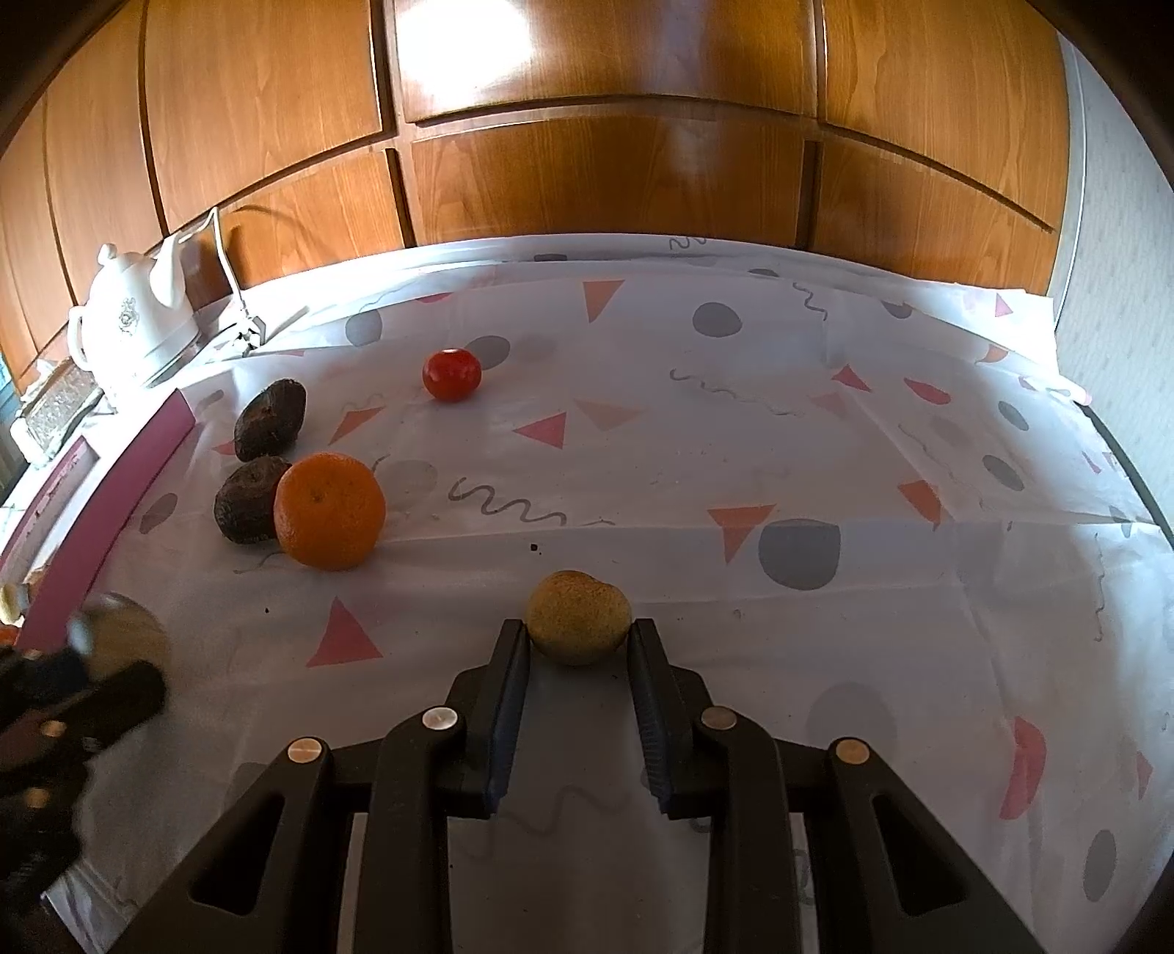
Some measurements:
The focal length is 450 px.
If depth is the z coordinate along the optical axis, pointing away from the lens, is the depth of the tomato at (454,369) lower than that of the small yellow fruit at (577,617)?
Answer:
No
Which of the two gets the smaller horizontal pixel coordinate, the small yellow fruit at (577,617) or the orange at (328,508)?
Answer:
The orange
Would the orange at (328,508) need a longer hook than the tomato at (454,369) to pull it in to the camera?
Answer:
No
